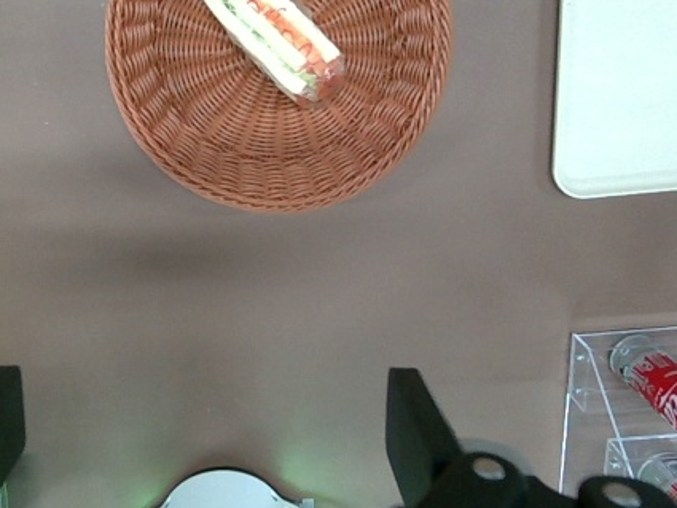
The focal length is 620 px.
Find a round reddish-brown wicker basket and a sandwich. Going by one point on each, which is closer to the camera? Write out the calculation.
Round reddish-brown wicker basket: at (174, 107), depth ≈ 57.5 cm
Sandwich: at (271, 27), depth ≈ 47.6 cm
Depths: 47.6 < 57.5
Closer to the camera: sandwich
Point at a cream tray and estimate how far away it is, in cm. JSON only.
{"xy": [666, 45], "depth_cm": 57.6}
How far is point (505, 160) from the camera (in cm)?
60.8
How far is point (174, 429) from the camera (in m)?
0.694
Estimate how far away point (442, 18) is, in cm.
51.3
